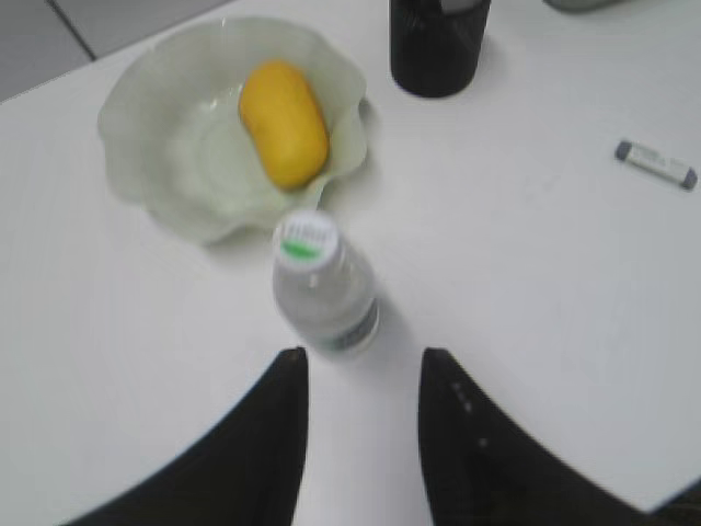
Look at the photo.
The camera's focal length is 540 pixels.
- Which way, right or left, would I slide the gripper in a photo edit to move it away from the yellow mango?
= right
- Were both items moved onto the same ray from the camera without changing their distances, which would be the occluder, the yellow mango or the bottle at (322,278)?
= the bottle
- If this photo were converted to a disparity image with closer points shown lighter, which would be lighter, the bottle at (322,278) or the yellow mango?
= the bottle
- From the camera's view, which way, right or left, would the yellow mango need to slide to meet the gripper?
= right
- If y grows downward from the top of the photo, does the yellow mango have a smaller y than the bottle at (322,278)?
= yes
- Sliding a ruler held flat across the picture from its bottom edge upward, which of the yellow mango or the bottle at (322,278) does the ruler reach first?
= the bottle
